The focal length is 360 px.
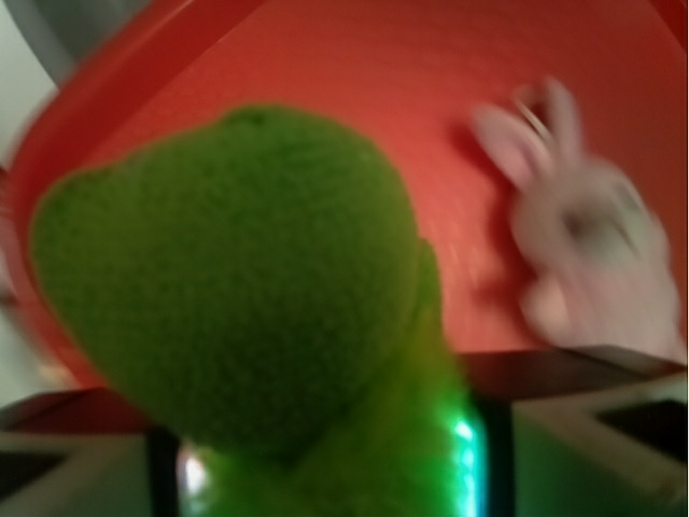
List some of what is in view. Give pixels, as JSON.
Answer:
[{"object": "green animal", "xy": [233, 280]}]

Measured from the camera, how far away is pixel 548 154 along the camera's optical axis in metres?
0.112

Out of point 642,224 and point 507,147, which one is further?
point 507,147

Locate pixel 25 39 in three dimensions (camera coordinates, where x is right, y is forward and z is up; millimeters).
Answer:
(-123, 126, 91)

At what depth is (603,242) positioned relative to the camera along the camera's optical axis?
0.304 feet

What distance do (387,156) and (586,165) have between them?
62 mm

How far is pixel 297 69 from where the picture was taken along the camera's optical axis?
0.121 meters

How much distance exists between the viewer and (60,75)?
0.416 feet

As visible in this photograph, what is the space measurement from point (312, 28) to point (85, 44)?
88 millimetres

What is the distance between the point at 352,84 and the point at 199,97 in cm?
5.4

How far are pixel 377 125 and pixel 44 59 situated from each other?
13.3cm

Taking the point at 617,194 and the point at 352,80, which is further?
the point at 352,80

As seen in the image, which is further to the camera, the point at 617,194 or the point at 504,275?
the point at 504,275

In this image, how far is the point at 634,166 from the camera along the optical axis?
120 mm

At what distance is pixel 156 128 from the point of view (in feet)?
0.410

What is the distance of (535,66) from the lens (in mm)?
118

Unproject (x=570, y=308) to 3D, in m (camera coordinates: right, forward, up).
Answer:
(0.072, 0.102, -0.013)

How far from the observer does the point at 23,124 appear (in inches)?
5.08
